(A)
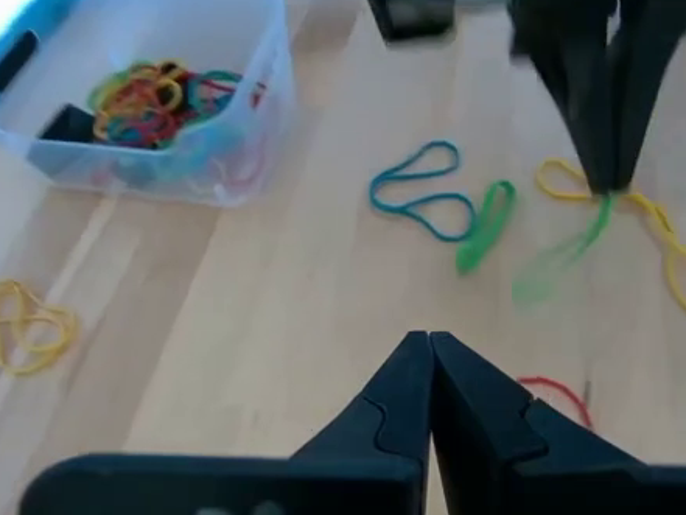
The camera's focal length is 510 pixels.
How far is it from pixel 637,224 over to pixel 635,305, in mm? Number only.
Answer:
57
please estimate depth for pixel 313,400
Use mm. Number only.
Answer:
273
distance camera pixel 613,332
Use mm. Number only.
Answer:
270
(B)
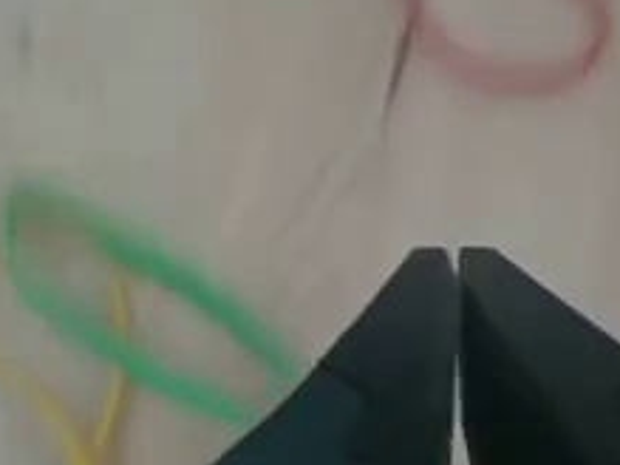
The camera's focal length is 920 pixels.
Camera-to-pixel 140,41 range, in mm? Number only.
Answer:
213
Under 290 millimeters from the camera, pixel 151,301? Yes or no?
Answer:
yes
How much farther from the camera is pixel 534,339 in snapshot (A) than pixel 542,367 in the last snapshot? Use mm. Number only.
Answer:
198
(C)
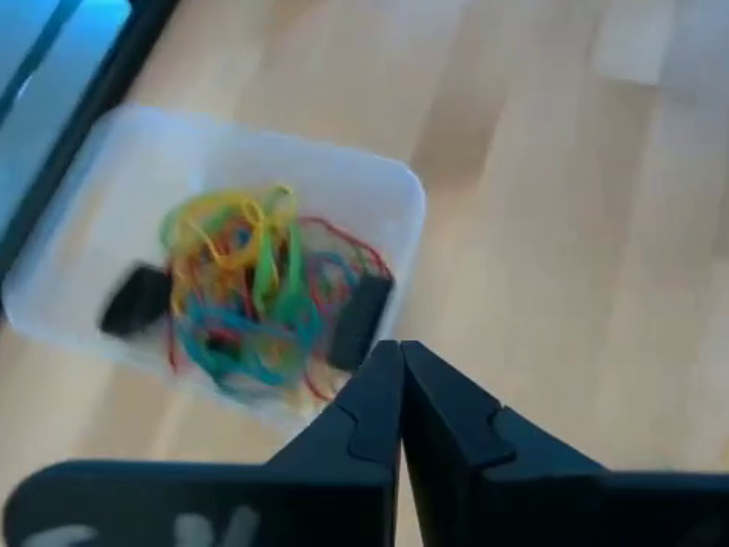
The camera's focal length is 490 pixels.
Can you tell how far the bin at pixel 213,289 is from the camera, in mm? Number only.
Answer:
280
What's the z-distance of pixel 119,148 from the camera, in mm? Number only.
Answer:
371
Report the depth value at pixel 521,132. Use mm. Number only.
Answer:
338
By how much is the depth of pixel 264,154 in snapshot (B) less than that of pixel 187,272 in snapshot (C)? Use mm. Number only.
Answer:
91
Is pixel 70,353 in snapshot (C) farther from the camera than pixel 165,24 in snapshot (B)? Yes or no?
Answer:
yes
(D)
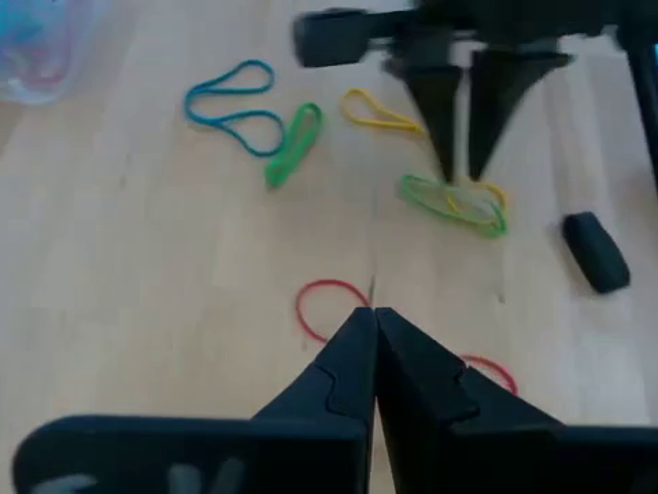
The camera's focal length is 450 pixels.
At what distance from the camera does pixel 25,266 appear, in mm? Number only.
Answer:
242
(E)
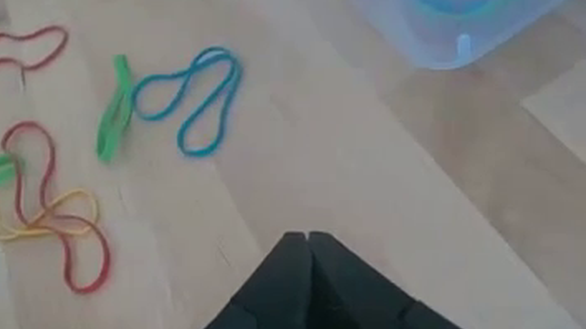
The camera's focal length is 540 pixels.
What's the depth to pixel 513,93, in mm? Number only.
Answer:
263
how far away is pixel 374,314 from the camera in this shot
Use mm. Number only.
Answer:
72
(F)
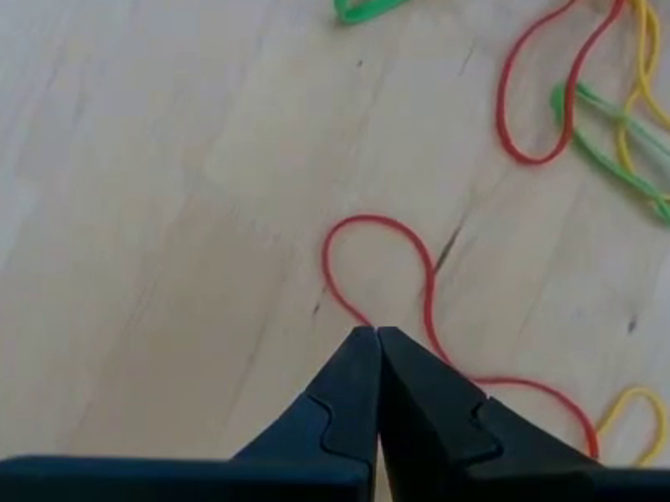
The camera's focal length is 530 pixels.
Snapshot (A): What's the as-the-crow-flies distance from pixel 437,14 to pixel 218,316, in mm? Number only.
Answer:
204
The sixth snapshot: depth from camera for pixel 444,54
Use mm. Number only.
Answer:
214
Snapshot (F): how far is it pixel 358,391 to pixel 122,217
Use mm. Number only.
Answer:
141
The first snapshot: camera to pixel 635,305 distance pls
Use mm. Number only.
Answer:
277
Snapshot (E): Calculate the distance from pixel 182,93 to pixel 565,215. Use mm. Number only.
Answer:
219
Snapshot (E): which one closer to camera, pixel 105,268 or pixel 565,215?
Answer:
pixel 565,215
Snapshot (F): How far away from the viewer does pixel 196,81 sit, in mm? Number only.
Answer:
194
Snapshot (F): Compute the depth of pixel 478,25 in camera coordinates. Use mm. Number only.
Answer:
218
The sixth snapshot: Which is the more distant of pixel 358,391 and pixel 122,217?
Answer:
pixel 122,217
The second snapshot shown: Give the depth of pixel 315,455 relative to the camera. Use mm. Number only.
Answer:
63
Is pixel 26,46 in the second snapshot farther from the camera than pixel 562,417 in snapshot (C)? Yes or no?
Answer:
no
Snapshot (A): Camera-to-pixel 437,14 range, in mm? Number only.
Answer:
208
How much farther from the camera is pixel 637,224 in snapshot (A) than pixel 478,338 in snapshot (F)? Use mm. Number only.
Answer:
91
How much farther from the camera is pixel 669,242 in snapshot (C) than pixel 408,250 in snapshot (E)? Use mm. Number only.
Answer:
60
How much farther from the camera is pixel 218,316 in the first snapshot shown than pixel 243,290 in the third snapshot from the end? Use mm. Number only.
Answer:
47
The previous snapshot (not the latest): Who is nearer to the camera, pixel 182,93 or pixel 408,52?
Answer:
pixel 408,52
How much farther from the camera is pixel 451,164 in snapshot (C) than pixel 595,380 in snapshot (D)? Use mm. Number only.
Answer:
54
